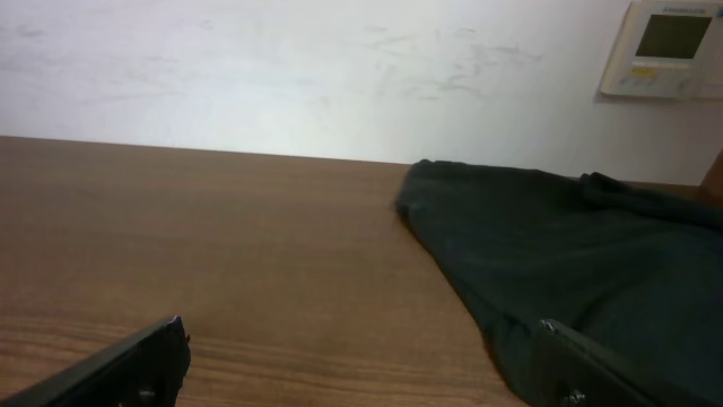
**Question:** If the hand keeps moving straight where it points, how far until the fingertips are level with the cloth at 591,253 in millimeters?
**Answer:** 247 mm.

**Question:** left or right of the jaws: the cloth
**Answer:** Right.

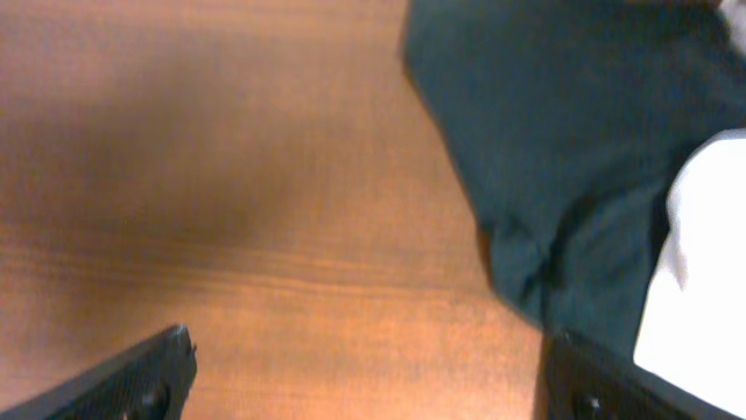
**Question:** If the hand keeps moving straight where it points, how far until the fingertips are level with the cloth at 578,89 in millimeters?
**Answer:** 331 mm.

**Question:** left or right of the jaws: the cloth at 578,89
**Answer:** Right.

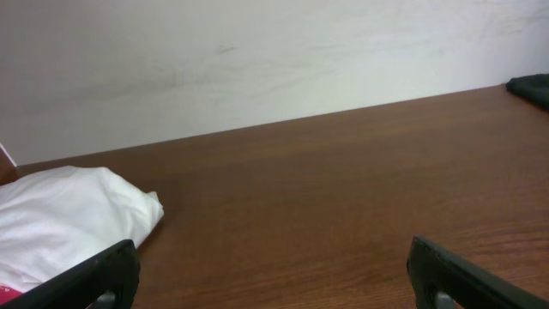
**Question:** If the hand keeps moving straight where it points, how far until the fingertips are level with the cloth at 73,209 in millimeters?
**Answer:** 179 mm.

**Question:** left or right of the jaws: the cloth at 73,209
**Answer:** Left.

